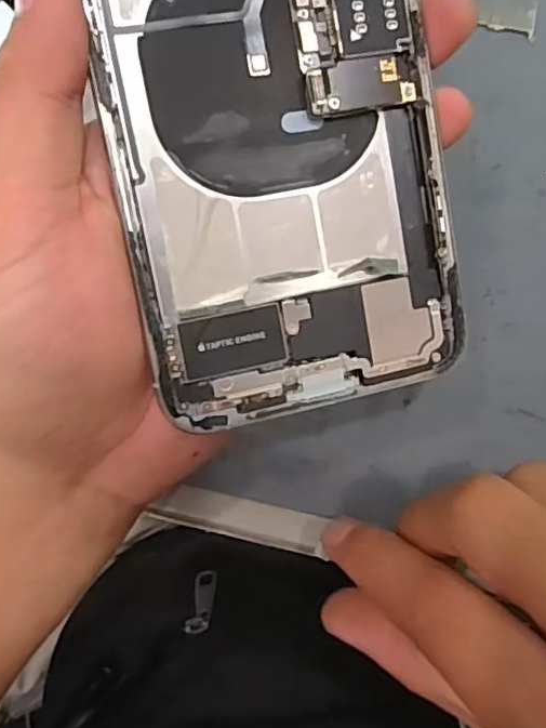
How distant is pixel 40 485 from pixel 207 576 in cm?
24.2

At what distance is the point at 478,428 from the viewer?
0.197 meters

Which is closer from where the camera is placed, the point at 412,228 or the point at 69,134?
the point at 69,134

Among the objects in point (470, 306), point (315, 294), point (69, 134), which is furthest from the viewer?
point (470, 306)

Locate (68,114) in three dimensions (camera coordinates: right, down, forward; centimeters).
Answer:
(-4.1, -5.1, 12.5)

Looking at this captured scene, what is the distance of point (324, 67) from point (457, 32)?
0.103 ft

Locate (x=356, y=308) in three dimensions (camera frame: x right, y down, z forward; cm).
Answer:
(2.0, -1.4, 15.0)

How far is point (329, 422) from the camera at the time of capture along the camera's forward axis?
0.645 feet

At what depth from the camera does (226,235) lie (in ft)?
0.471

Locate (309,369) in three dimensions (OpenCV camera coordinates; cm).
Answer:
(0.9, 0.1, 14.9)

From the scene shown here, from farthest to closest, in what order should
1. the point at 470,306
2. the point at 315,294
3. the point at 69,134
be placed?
the point at 470,306
the point at 315,294
the point at 69,134

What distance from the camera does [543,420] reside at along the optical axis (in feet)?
0.650

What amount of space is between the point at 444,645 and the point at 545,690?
0.068ft

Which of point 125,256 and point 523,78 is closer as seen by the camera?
point 125,256

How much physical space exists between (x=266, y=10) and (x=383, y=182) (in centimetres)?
4.7

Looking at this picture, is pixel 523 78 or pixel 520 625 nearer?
pixel 520 625

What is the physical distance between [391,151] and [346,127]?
0.042 ft

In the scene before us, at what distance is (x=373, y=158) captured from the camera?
14.8 cm

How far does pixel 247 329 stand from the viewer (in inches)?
5.68

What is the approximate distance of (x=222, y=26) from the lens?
0.135 meters

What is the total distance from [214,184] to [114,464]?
6.9 cm

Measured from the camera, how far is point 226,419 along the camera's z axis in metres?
0.147

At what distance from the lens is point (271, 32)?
13.8 cm
